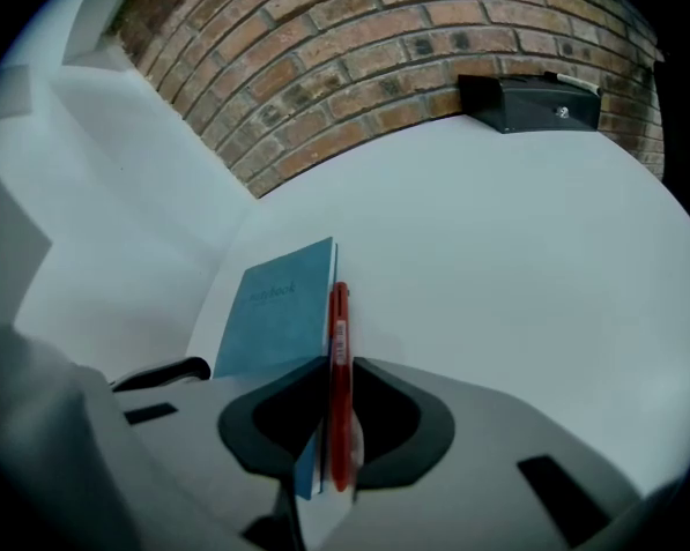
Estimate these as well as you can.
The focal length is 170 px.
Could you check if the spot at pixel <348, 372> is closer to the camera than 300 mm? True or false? True
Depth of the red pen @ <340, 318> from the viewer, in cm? 12.7 cm
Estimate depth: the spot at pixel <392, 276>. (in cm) 13.8 cm
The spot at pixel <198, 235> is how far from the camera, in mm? 300 mm
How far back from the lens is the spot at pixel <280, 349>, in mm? 133 mm
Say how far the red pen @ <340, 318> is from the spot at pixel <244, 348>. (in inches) 4.3 in
